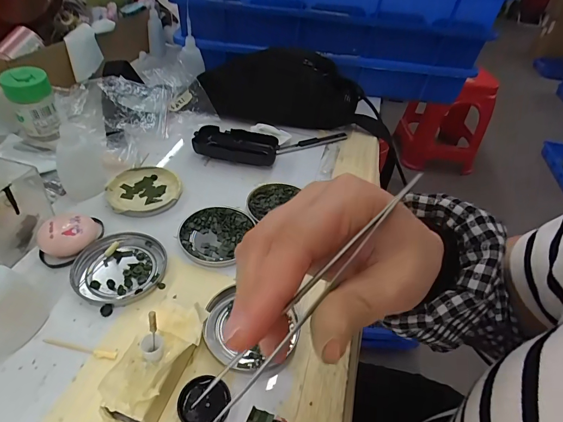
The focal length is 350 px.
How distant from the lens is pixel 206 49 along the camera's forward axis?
0.59 m

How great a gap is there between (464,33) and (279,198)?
46.6cm

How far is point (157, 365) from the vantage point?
0.24m

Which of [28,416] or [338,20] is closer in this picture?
[28,416]

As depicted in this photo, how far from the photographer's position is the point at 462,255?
0.22m

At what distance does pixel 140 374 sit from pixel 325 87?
45.9cm

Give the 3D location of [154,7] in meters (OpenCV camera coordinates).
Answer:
(-0.247, -0.397, 0.683)

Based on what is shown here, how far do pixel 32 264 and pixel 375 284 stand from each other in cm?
32.3

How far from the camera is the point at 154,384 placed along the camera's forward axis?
22.5 cm

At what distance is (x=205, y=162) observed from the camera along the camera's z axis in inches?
18.33

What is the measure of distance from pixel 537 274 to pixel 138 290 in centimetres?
32.2

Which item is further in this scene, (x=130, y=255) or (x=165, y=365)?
(x=130, y=255)

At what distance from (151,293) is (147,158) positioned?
221 mm

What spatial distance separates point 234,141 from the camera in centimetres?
48.9

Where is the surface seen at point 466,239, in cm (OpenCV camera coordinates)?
(11.4, 1.7, 21.7)

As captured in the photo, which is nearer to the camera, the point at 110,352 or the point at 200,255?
the point at 110,352

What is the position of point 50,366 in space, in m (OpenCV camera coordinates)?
(-0.171, 0.115, 0.259)

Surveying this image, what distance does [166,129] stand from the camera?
1.647ft

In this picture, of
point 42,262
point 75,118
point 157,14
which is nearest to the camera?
point 42,262

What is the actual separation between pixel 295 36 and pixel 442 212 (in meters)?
0.48

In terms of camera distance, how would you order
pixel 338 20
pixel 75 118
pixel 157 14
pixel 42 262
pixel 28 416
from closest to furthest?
pixel 28 416 < pixel 42 262 < pixel 75 118 < pixel 338 20 < pixel 157 14

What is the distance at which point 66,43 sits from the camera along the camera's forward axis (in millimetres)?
522

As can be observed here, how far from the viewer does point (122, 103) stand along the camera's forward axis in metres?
0.49
